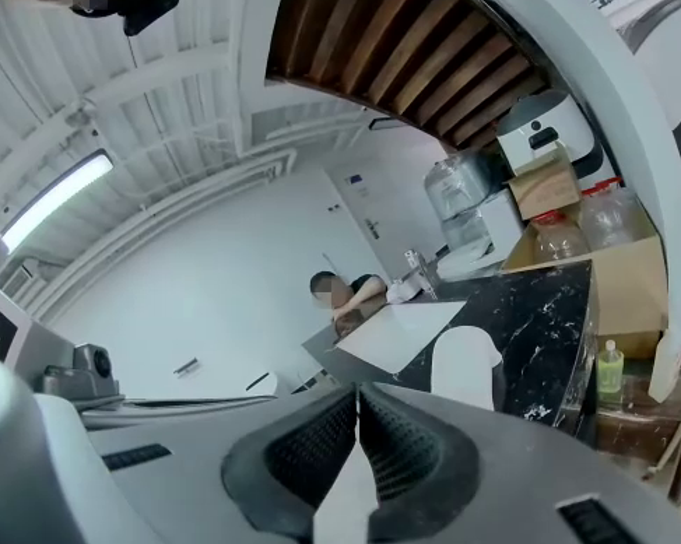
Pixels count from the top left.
From the lens, the spot at (260, 361) is about 2.2 m away.
Between the spot at (252, 148) and the spot at (506, 285), the nearer to the camera turns out to be the spot at (506, 285).
From the viewpoint of this photo, the spot at (375, 288) is 1.1 m away.
Comparing the spot at (262, 246) with the spot at (362, 88), the nearer to the camera is the spot at (362, 88).
The distance from the camera to the spot at (200, 174) is 2.2 m.
The distance separating the spot at (375, 288) and the spot at (362, 88) is roughly 1.8 m.
Measured point to point, the spot at (506, 285) and the spot at (200, 174) are 3.0 m apart.
